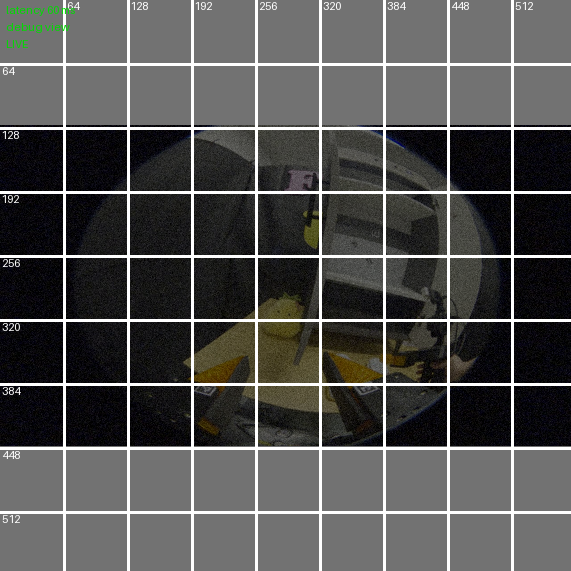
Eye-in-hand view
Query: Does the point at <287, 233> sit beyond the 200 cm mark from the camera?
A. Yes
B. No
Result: B.
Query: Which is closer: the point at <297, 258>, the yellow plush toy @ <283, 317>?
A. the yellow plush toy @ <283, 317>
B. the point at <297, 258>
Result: A.
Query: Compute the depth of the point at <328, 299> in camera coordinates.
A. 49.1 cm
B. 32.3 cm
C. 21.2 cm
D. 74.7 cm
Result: D.
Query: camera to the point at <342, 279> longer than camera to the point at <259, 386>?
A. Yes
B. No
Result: A.
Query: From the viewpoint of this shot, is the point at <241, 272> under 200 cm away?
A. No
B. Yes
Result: B.
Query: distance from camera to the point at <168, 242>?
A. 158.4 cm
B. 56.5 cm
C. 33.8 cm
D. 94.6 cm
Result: B.
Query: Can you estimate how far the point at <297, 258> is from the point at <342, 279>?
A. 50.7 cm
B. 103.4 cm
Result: A.
